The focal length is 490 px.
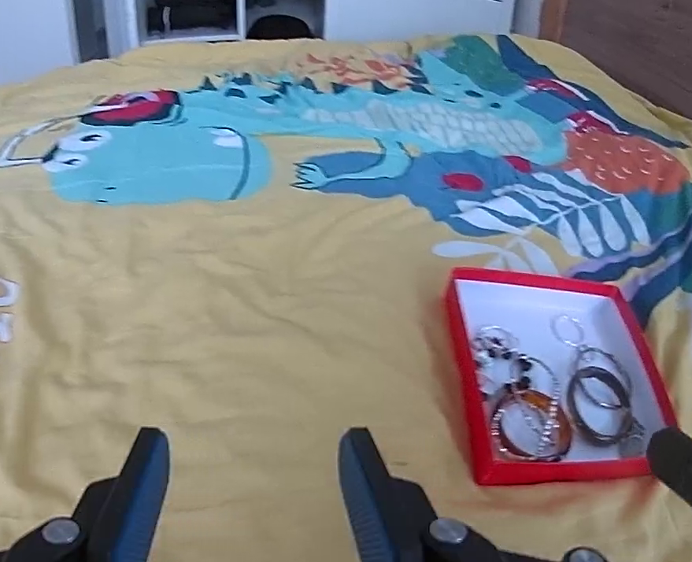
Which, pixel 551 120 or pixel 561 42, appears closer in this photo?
pixel 551 120

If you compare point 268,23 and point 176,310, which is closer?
point 176,310

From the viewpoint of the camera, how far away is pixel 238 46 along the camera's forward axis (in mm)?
1141

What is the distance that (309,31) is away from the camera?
6.137 feet

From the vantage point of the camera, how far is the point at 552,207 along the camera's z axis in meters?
0.643

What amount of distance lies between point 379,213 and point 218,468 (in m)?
0.363

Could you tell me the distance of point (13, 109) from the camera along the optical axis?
83.5 centimetres

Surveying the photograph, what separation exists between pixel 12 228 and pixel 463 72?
41.06 inches

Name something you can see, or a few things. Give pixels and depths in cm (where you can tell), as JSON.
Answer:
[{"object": "yellow dino bedspread", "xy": [118, 334], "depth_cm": 39.1}, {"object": "red box", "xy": [464, 379], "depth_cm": 38.4}, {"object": "amber bangle", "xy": [528, 426]}, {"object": "dark bangle", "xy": [600, 404]}]

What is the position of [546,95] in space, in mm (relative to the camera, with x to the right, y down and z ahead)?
(447, -398, 932)

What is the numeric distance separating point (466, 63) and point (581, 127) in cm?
40.7

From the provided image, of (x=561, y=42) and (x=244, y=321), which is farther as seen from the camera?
(x=561, y=42)

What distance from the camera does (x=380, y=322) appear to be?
44.0cm

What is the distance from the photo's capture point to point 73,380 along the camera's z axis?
34.2 centimetres

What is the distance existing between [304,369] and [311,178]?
0.318 metres

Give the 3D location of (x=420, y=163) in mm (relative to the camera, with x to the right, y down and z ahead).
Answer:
(114, -173, 697)

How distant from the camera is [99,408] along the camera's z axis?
0.325 m

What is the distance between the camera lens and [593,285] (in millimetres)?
472
